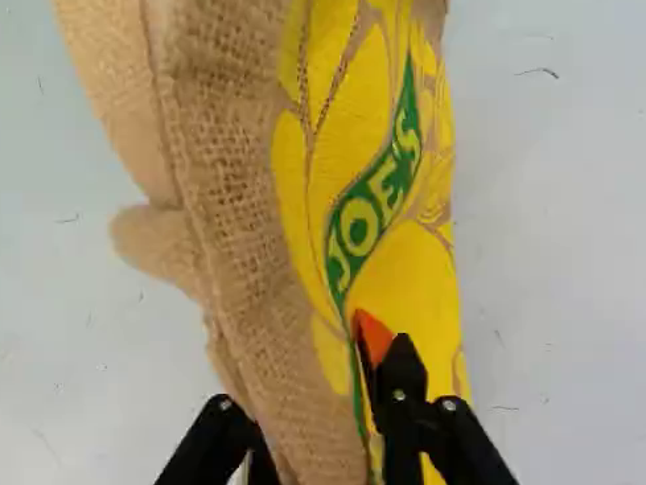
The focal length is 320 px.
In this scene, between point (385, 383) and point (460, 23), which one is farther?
point (460, 23)

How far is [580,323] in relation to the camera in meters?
0.339

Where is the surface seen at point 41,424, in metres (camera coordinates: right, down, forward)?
(-0.361, 0.234, 0.386)

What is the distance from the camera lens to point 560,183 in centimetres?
32.0

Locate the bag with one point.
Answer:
[246, 111]

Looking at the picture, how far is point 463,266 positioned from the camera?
33.6cm

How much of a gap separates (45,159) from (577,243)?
1.853ft

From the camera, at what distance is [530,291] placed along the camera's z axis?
0.337 meters

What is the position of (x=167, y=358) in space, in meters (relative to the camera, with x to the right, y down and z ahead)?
(-0.183, 0.137, 0.363)

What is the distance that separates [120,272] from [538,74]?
47.3 centimetres

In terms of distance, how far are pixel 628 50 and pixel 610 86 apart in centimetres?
3.5

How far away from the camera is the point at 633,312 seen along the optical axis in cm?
33.5

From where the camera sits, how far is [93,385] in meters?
0.373

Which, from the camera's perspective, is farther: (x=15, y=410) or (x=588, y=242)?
(x=15, y=410)

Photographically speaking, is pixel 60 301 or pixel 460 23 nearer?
pixel 460 23

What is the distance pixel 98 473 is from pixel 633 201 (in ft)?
2.352

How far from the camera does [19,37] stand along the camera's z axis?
1.050ft

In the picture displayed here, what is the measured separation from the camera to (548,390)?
0.351m
